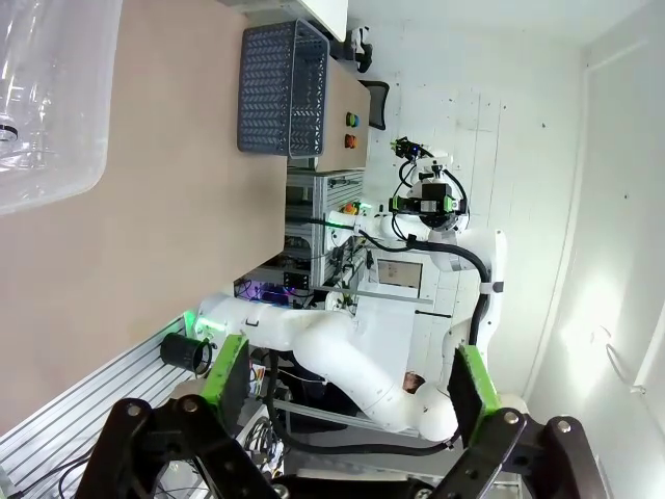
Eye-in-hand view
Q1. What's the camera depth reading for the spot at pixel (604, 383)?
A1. 208 cm.

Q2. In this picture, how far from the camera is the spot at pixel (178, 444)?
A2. 8 cm.

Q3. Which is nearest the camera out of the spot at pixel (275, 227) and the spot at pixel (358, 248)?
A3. The spot at pixel (275, 227).

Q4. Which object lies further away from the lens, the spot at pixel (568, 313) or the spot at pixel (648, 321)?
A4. The spot at pixel (568, 313).

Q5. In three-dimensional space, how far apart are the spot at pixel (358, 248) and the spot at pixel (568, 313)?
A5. 201 cm.

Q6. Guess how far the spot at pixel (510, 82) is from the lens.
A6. 293 cm.

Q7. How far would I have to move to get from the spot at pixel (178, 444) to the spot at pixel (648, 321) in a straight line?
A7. 256 cm.

